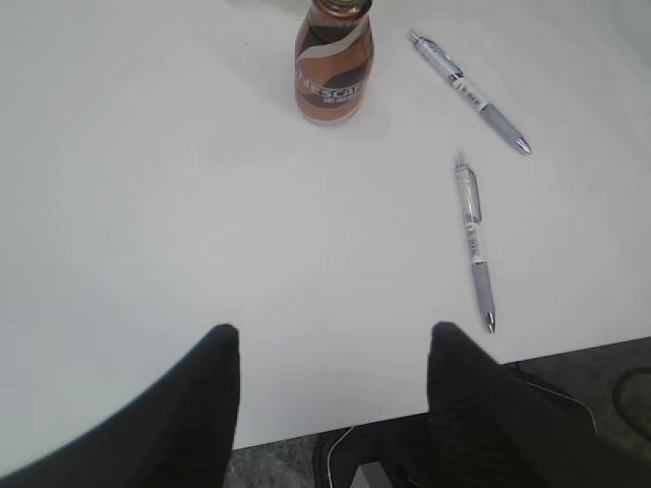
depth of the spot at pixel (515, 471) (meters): 0.07
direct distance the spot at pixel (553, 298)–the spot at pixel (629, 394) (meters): 1.03
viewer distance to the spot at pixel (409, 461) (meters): 0.85
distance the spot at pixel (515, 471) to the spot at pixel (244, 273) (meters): 0.33
